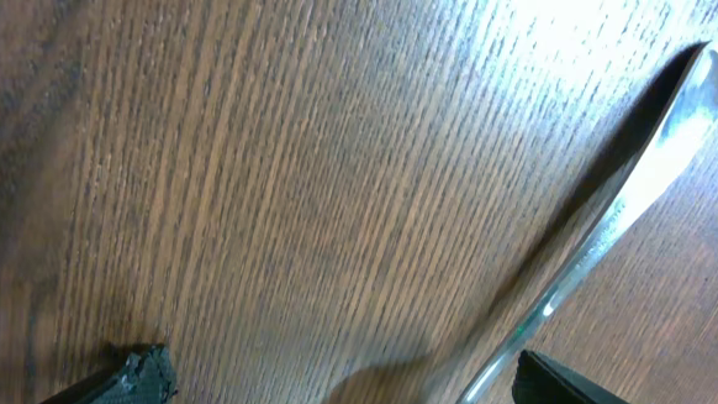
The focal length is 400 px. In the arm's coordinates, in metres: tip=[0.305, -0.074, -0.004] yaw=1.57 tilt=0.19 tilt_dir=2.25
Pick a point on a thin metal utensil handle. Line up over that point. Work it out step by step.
Thin metal utensil handle: at (702, 93)
Going straight down, the gripper lands at: (328, 341)
Error right in the picture ≈ 0.095 m
Error up in the picture ≈ 0.063 m
Picture right, in the arm's axes = (cos(yaw), sin(yaw)) = (cos(1.57), sin(1.57)) = (0.001, 1.000)
Picture up, in the arm's axes = (-sin(yaw), cos(yaw)) = (-1.000, 0.001)
Move = error right × picture right + error up × picture up = 0.095 × (0.001, 1.000) + 0.063 × (-1.000, 0.001) = (-0.063, 0.095) m
New position = tip + move = (0.305, -0.074) + (-0.063, 0.095) = (0.242, 0.021) m
Length of the move = √((-0.063)² + 0.095²) = 0.114 m
Lined up to begin with (within 0.02 m)? 0.114 ≥ 0.02, so no
